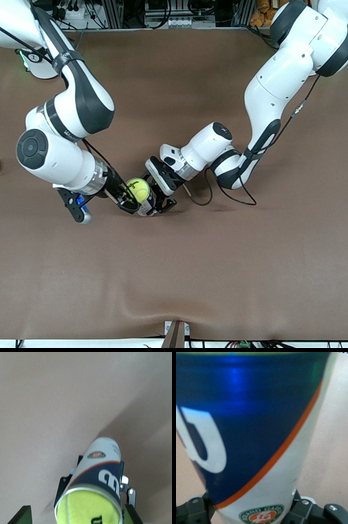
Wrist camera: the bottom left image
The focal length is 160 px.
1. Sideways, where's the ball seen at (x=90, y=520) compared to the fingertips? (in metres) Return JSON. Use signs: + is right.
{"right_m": 0.012}
